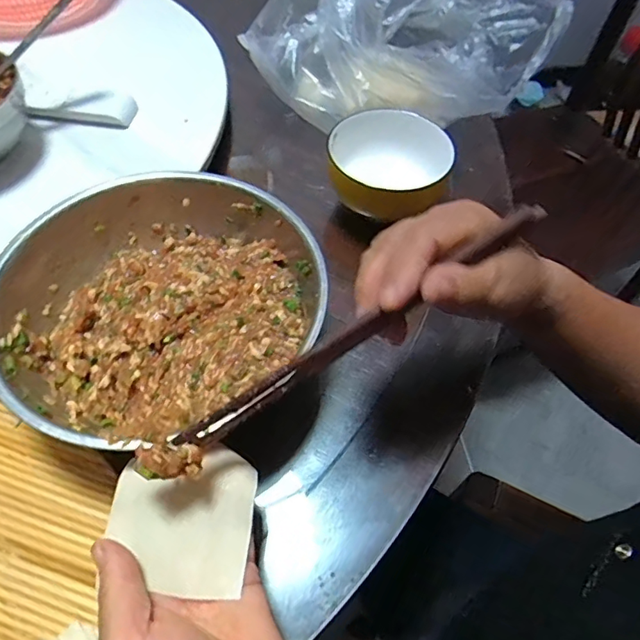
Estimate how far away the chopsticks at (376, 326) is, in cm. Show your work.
Edges: (189, 443), (541, 207)
Physical span ≈ 22.6 cm
Span in the image = √((541 − 189)² + (443 − 207)²) = 424 px
Focal length ≈ 500 px
Depth = focal length × physical span / span in the image = 500 × 22.6 / 424 = 26.7 cm
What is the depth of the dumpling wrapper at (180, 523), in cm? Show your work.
Edges: (105, 526), (252, 525)
Physical span ≈ 8.1 cm
Span in the image = √((252 − 105)² + (526 − 525)²) = 147 px
Depth = focal length × physical span / span in the image = 500 × 8.1 / 147 = 27.6 cm
